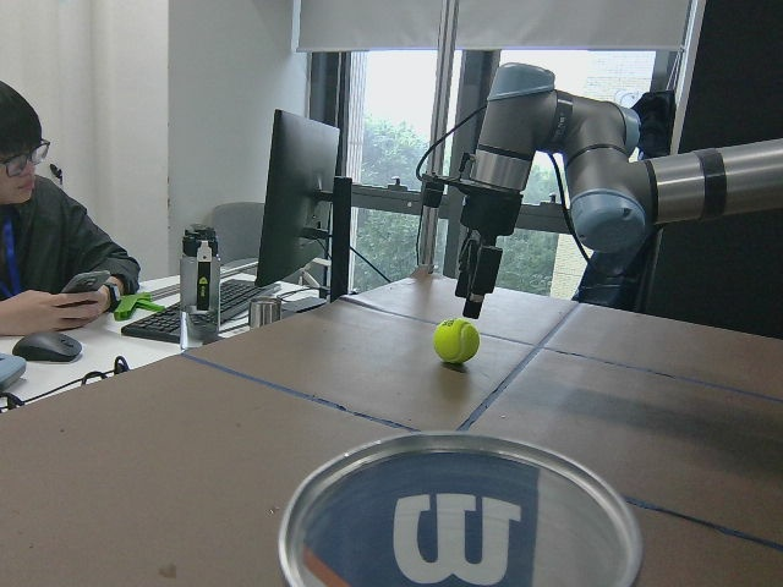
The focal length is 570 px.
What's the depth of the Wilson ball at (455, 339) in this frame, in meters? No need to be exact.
0.80m
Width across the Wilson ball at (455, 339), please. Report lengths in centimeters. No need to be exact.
6cm
